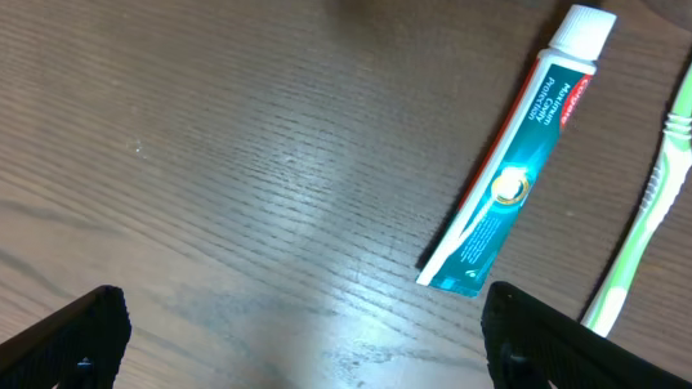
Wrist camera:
**Question:** Which sideways error, left or right from the camera's view, does the green toothbrush seen at column 675, row 159 have when the gripper is the reference?
**Answer:** right

**Question:** Going sideways from the left border of the picture to the green toothbrush seen at column 675, row 159, would the path cross the teal toothpaste tube seen at column 455, row 271's horizontal position?
**Answer:** yes

